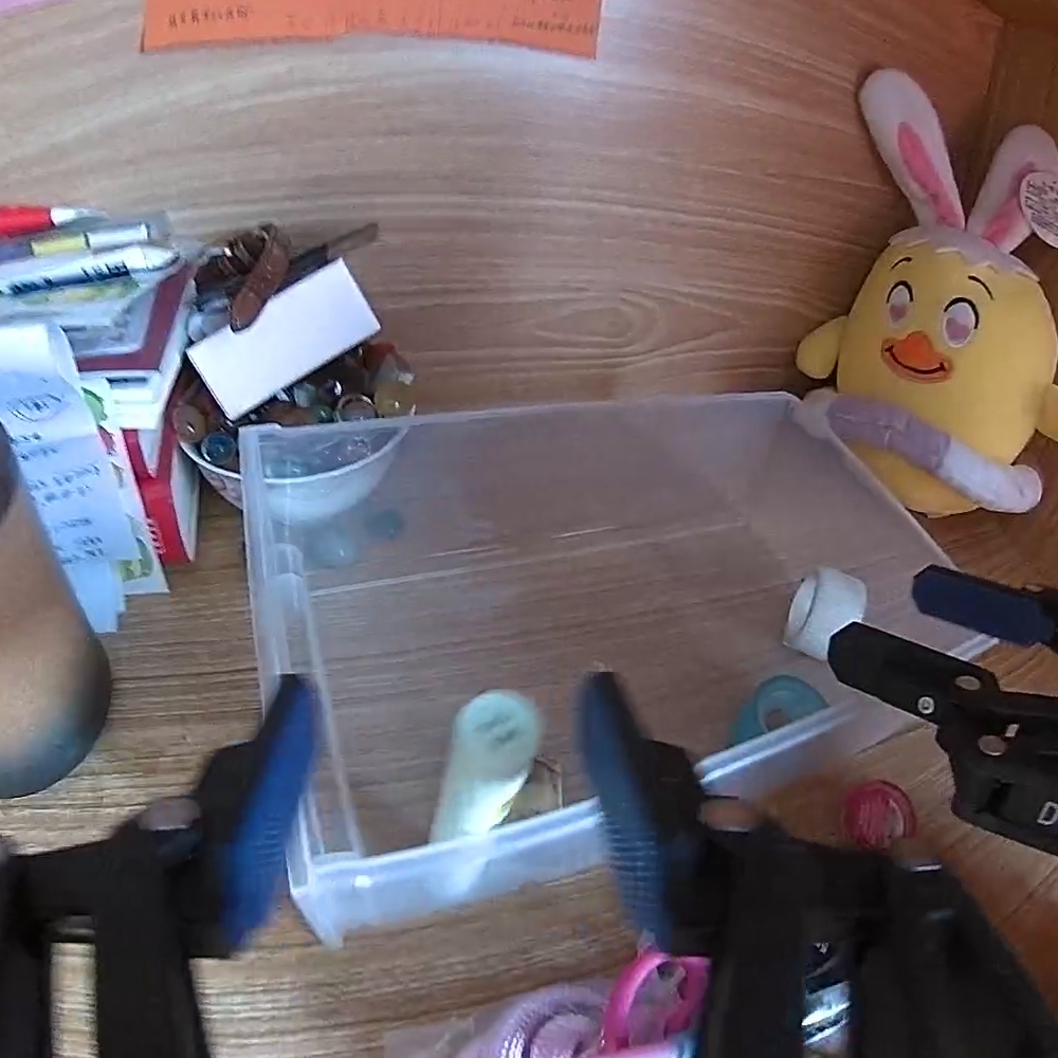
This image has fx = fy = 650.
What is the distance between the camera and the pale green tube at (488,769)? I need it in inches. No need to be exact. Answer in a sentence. The camera is separated from the pale green tube at (488,769) by 4 inches.
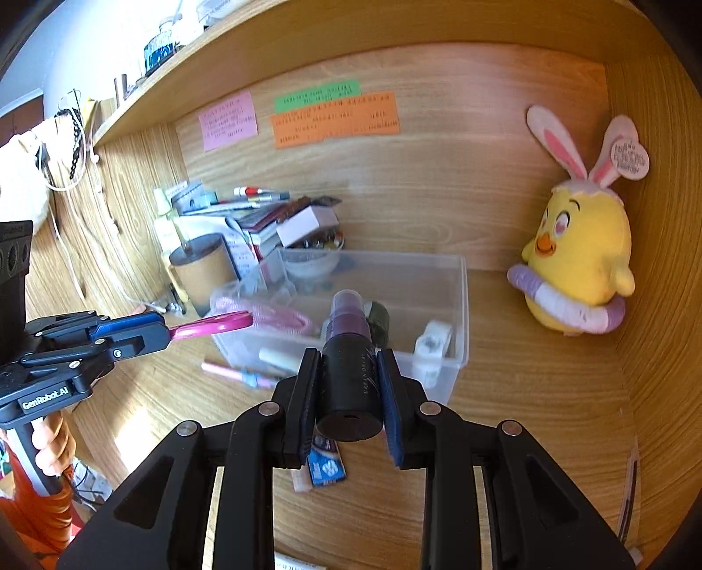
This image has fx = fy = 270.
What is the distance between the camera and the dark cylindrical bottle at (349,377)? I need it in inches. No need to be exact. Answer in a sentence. The camera is separated from the dark cylindrical bottle at (349,377) by 4 inches.
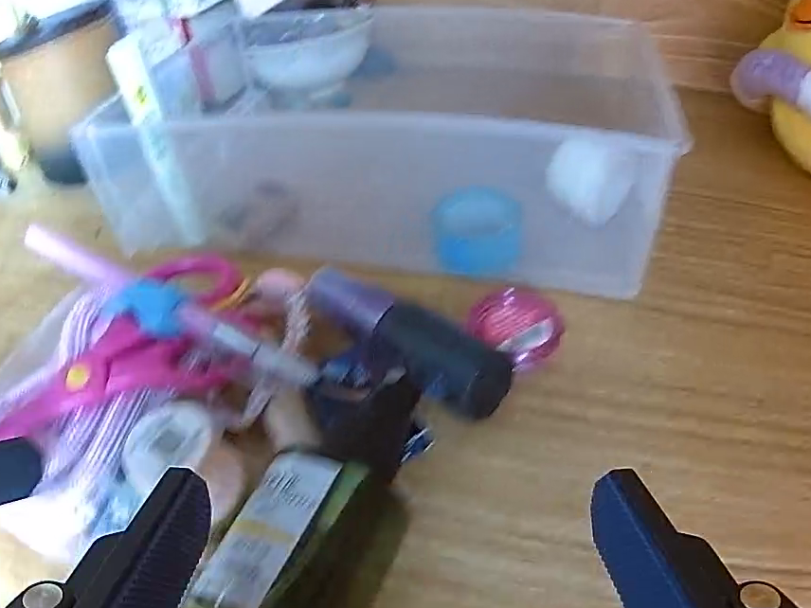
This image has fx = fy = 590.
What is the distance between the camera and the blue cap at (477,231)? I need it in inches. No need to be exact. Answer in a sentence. The camera is separated from the blue cap at (477,231) by 9 inches.
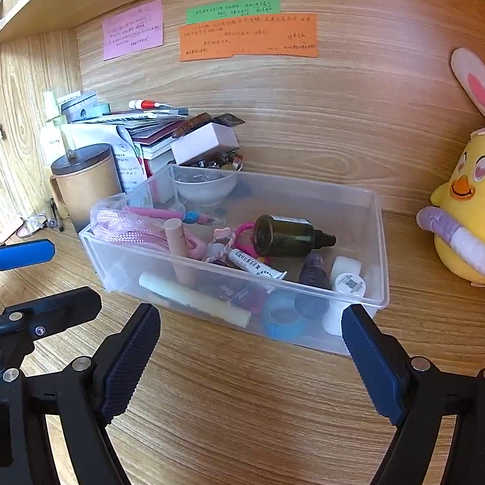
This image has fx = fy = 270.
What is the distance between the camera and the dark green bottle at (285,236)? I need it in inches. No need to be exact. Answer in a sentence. The camera is separated from the dark green bottle at (285,236) by 10 inches.
